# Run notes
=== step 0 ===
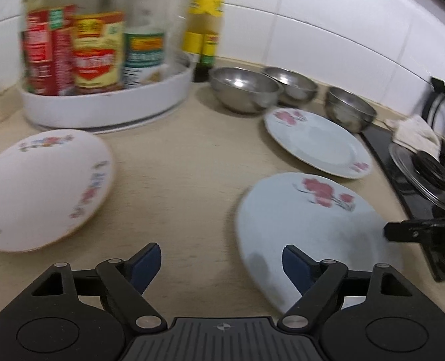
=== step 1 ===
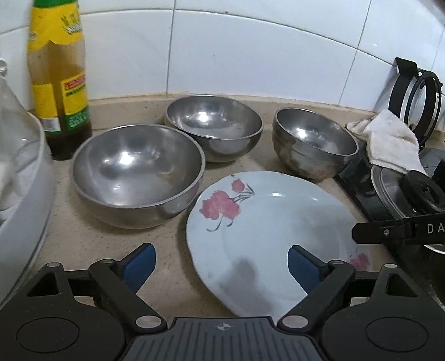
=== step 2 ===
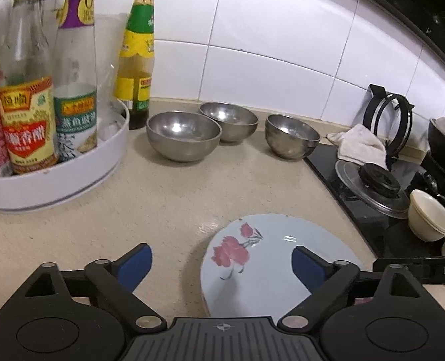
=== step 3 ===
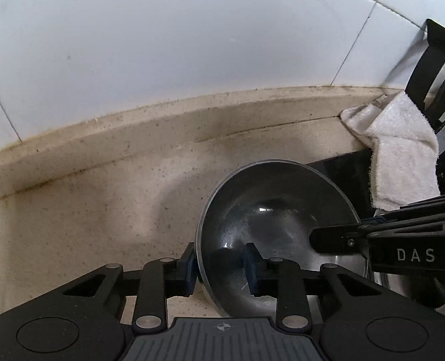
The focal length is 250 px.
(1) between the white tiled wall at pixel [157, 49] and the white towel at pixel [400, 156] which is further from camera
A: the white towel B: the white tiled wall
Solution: A
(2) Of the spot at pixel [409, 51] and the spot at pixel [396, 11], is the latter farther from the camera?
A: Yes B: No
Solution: B
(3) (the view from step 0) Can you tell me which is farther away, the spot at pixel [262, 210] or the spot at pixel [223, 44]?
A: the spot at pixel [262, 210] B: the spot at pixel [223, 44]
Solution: B
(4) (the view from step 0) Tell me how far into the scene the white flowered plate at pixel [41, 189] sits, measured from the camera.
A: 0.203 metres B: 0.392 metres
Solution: A
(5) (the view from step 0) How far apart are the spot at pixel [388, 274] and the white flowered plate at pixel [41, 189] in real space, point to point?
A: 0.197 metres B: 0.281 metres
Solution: B
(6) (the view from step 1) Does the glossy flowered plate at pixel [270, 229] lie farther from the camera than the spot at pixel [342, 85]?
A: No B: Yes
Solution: A
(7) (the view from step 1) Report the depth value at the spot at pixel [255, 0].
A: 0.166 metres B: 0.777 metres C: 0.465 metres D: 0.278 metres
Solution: D
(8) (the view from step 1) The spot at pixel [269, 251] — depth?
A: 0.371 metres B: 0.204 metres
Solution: B
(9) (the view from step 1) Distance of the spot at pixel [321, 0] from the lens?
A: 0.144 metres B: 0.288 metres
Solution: B
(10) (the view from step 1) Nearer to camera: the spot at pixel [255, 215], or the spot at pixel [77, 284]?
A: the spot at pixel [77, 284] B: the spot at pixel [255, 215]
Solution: A
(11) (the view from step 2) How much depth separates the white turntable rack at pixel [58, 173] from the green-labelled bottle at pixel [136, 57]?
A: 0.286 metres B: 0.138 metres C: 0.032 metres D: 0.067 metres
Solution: B
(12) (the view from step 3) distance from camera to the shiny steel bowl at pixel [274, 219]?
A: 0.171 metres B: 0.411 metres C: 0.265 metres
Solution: A
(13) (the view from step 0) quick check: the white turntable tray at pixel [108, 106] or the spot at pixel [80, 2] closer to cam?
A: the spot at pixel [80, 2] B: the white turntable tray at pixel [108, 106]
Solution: A
